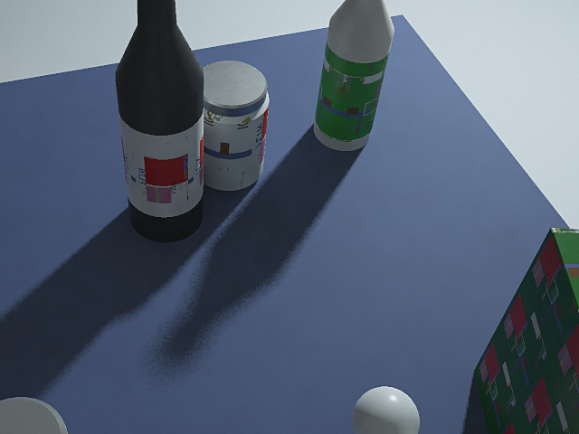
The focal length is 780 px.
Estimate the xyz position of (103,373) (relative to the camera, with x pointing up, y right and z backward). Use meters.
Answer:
(-0.139, -0.165, -0.692)

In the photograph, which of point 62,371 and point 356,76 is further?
point 356,76

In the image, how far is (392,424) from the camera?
62.7 cm

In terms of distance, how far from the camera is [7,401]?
550 mm

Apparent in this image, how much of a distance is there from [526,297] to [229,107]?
1.078 ft

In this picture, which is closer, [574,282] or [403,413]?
[574,282]

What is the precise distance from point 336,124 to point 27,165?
0.34m

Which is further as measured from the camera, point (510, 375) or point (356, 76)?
point (356, 76)

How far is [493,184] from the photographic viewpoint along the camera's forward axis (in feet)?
2.91

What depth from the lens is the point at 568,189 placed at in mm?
1807

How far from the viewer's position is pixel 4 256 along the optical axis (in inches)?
30.09

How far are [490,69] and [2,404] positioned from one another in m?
1.78

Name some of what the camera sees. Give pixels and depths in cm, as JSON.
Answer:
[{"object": "jar", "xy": [233, 125], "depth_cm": 76.6}]

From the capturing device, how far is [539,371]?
581mm

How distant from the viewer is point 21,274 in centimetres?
75.2

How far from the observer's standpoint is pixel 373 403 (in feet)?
2.09

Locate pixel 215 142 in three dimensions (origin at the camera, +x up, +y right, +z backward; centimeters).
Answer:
(7.5, -7.4, -78.6)

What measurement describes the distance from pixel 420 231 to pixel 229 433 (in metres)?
0.31
